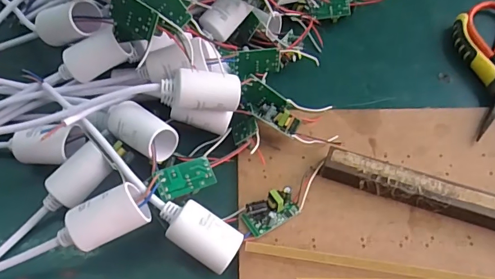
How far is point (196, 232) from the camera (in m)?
0.251
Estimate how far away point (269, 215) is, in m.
0.276
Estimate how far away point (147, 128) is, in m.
0.269
